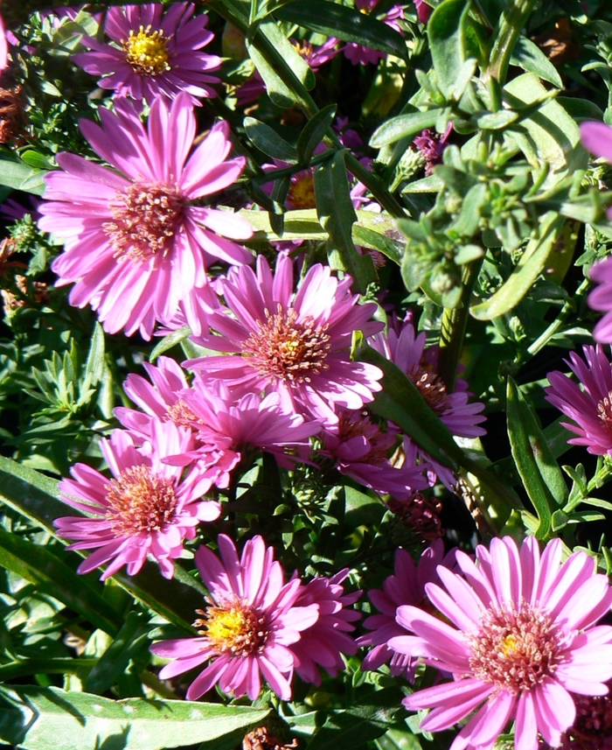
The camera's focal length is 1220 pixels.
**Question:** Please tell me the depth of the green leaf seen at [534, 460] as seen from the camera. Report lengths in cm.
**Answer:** 19.4cm.

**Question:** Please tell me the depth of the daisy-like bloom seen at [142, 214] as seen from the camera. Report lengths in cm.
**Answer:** 17.8cm.

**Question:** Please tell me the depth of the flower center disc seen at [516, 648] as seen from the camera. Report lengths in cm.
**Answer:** 17.1cm.

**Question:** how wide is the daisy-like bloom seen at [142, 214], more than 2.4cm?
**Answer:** Yep.

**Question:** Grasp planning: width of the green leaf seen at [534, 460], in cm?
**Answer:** 0.6cm.

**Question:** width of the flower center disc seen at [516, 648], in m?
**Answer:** 0.013m.

